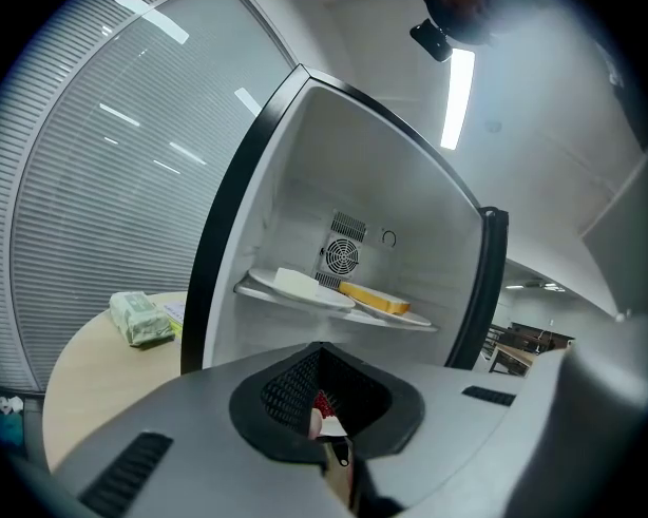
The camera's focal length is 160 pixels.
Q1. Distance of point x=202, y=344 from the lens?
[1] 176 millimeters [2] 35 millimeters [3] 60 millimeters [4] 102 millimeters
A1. 4

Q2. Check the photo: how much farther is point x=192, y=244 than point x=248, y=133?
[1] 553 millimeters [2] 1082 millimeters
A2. 1

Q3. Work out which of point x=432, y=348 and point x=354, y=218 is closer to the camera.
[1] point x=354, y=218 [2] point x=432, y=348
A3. 2

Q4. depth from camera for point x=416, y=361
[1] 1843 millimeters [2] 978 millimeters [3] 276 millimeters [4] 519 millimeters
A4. 3

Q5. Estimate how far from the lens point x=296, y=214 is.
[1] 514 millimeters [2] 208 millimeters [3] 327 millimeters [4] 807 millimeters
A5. 3

